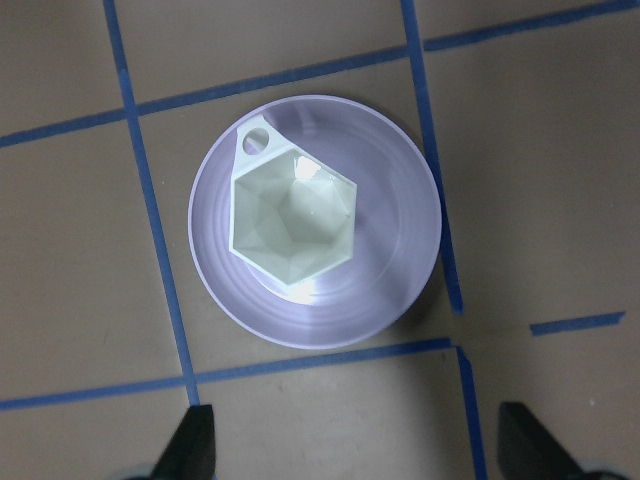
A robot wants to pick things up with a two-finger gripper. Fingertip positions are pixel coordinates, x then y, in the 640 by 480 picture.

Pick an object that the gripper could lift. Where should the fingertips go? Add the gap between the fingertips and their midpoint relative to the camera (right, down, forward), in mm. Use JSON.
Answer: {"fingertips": [[220, 171], [341, 162]], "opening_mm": 85, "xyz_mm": [-30, -50, 319]}

